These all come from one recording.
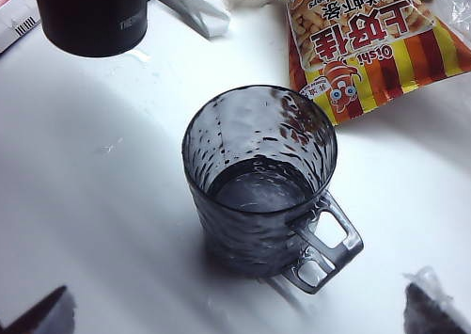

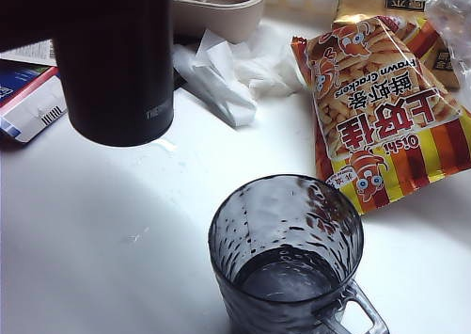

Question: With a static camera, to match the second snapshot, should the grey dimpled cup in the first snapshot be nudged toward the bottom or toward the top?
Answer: Toward the bottom

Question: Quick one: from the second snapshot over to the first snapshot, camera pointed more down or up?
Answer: Down

